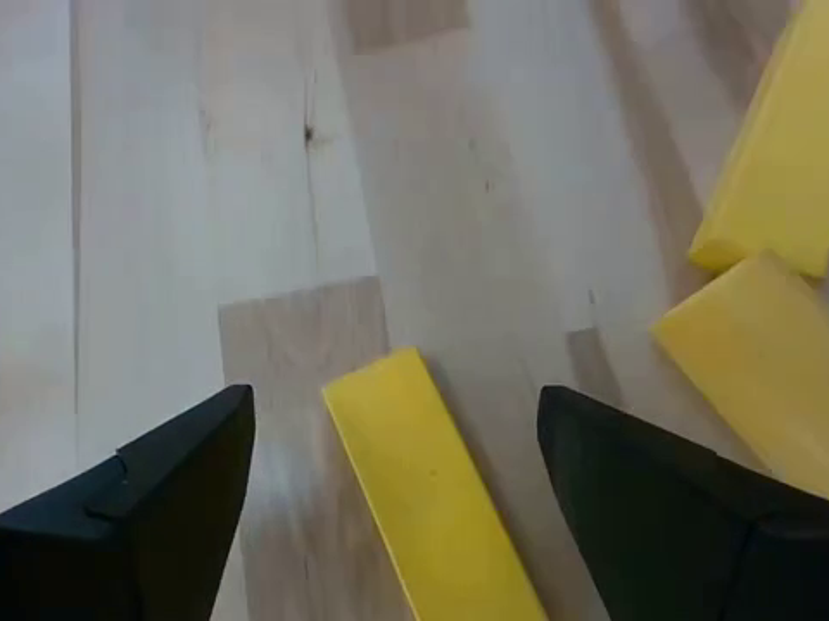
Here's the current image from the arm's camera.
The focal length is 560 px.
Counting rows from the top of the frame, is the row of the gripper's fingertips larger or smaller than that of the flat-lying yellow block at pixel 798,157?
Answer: larger
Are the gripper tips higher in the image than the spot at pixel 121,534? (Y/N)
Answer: Y
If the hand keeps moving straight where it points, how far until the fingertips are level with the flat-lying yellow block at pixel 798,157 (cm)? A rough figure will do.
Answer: 4 cm
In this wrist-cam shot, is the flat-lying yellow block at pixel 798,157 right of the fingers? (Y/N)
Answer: Y
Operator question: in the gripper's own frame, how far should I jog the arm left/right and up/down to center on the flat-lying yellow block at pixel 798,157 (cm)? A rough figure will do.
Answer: 10 cm right; 5 cm up
